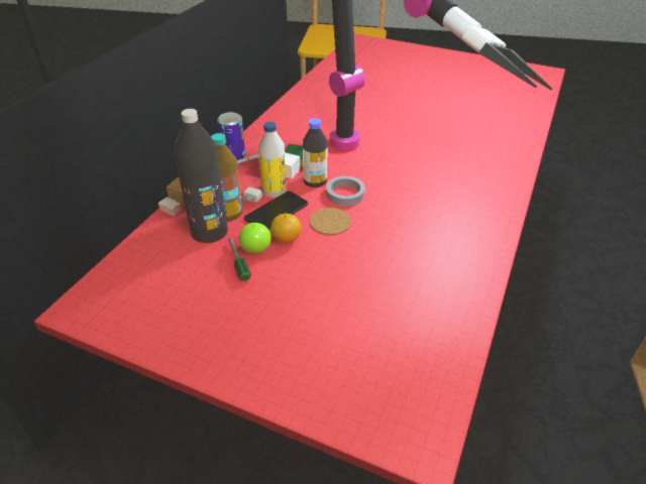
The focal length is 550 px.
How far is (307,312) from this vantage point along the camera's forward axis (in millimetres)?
1110

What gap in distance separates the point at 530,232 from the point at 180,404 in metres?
1.660

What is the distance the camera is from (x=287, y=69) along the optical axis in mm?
2486

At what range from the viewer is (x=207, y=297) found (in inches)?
44.78

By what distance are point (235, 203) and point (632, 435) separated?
1438 mm

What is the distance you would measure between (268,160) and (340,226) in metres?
0.237

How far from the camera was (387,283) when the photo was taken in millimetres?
1172

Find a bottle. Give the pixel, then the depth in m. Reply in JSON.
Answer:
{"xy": [315, 155], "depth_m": 1.370}

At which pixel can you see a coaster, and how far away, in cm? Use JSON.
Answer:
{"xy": [330, 221], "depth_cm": 132.4}

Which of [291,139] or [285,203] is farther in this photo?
[291,139]

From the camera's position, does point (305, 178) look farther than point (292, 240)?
Yes

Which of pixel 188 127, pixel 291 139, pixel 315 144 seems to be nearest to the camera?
pixel 188 127

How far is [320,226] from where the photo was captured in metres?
1.309

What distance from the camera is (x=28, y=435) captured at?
63.09 inches

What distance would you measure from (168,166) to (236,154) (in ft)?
1.513

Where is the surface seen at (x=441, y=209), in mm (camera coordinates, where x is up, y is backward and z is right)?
(82, -1369, 297)

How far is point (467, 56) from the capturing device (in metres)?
2.082

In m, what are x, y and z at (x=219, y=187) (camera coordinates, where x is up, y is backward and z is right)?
(0.121, -1.200, -0.227)

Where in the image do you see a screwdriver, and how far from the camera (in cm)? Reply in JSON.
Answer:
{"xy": [240, 264], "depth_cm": 117.6}

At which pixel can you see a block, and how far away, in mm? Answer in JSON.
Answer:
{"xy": [170, 206], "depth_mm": 1334}

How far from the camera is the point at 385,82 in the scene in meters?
1.913
